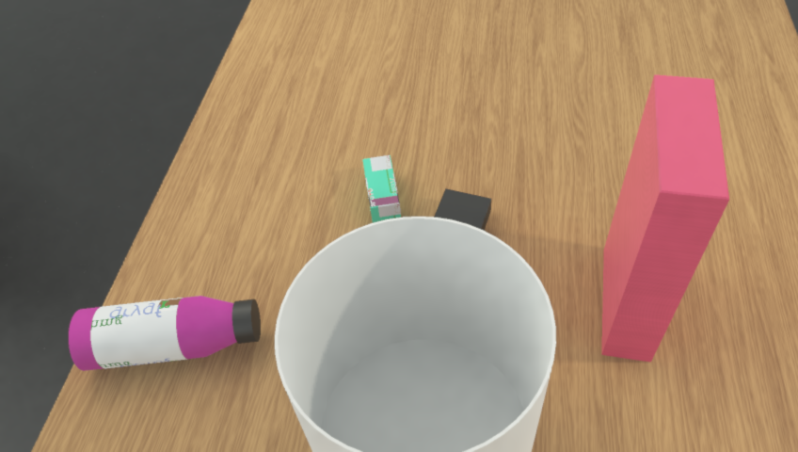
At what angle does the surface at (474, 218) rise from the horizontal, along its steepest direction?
0 degrees
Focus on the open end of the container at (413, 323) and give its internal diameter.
5.3 inches
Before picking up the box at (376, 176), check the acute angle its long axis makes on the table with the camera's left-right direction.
82 degrees
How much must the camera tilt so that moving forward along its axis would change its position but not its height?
51 degrees
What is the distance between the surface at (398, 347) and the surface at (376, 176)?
5.8 inches
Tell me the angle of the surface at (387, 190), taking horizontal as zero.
0 degrees
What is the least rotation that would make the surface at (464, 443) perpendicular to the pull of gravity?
0 degrees
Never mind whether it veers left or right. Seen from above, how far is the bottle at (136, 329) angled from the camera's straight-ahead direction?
89 degrees
